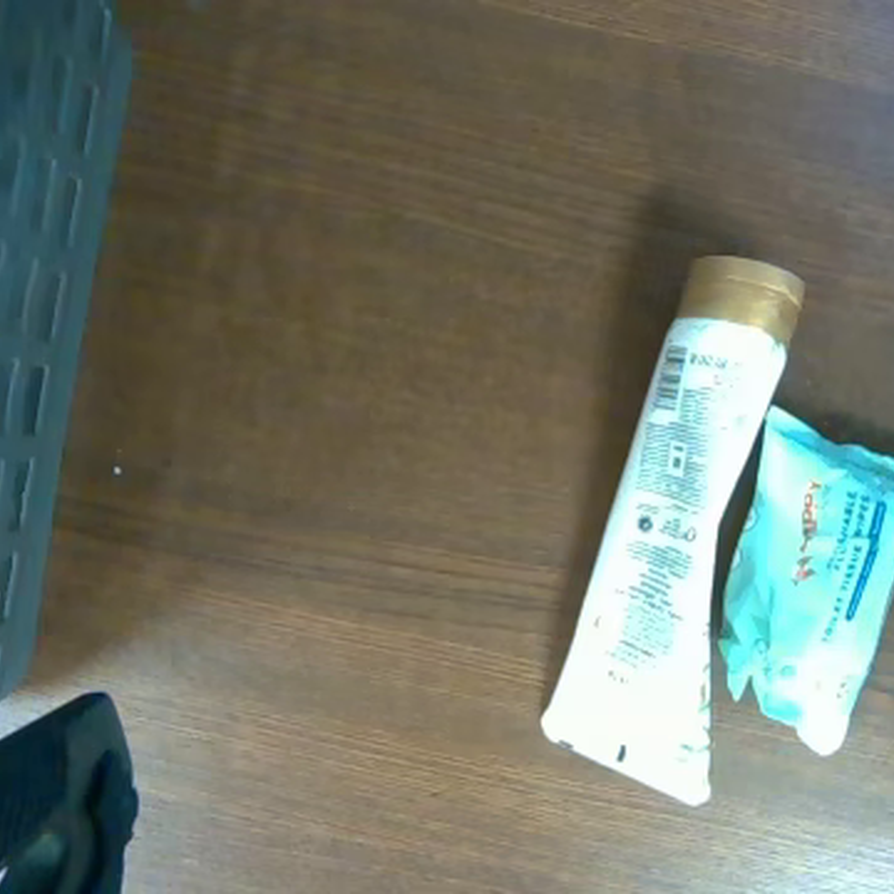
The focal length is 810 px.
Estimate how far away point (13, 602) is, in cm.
32.1
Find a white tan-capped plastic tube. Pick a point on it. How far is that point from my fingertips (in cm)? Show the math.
Where the fingertips would meet: pixel (523, 734), depth ~ 9.5 cm
White tan-capped plastic tube: pixel (632, 699), depth ~ 32.4 cm
Forward = object depth - fingertip depth = 32.4 - 9.5 = 22.9 cm
Right of the fingertips ~ 4.1 cm
Down from the fingertips ~ 6.7 cm
Total distance = sqrt(forward**2 + right**2 + down**2) = sqrt(22.9**2 + 4.1**2 + 6.7**2) = 24.2 cm
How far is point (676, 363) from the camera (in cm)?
32.0
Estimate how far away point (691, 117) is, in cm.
36.0
